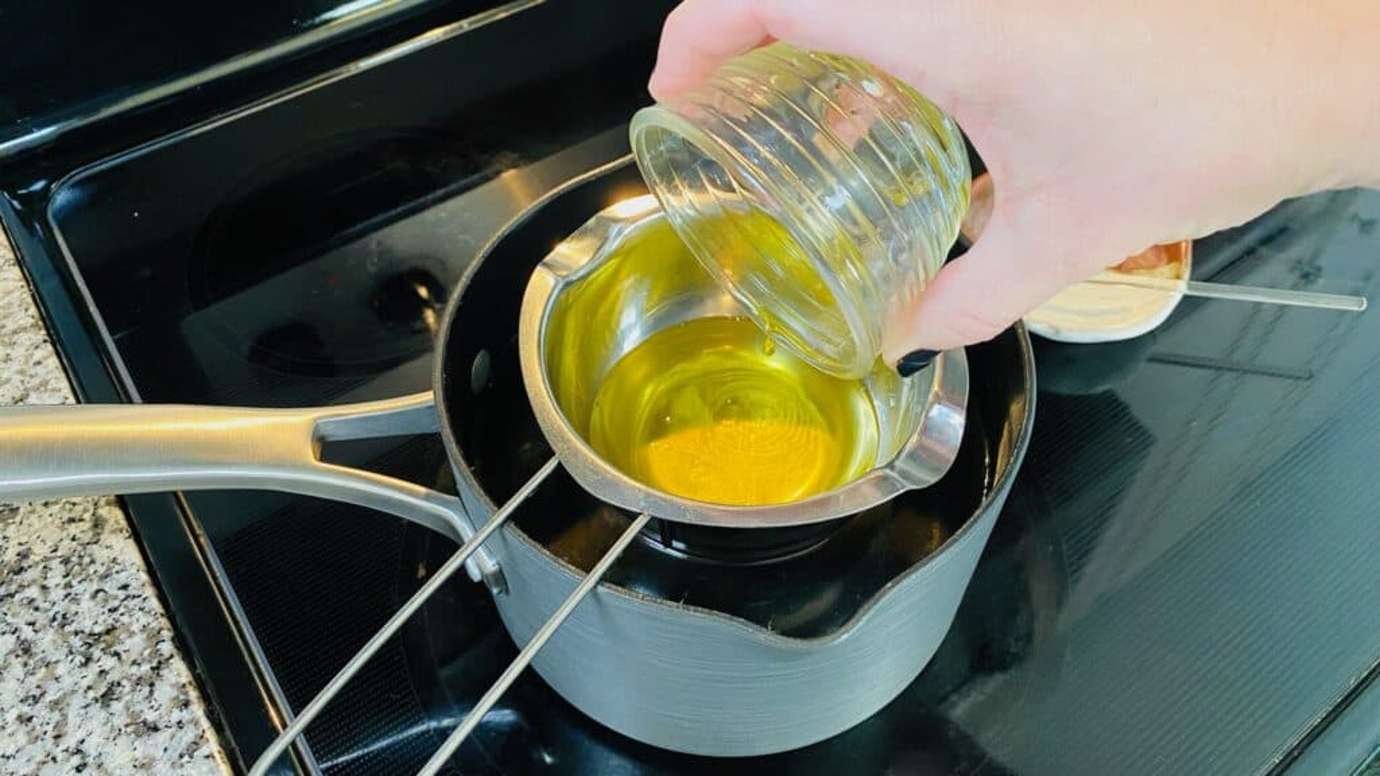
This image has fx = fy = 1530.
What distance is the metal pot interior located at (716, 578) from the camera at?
The camera is 398mm from the metal pot interior located at (716, 578).
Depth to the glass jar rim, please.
The camera is 354mm from the glass jar rim.
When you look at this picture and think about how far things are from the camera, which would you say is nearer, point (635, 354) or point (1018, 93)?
It looks like point (1018, 93) is nearer.
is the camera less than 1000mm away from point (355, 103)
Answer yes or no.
Yes
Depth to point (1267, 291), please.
Depth: 478mm.
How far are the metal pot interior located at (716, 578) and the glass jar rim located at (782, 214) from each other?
Close to 101mm.
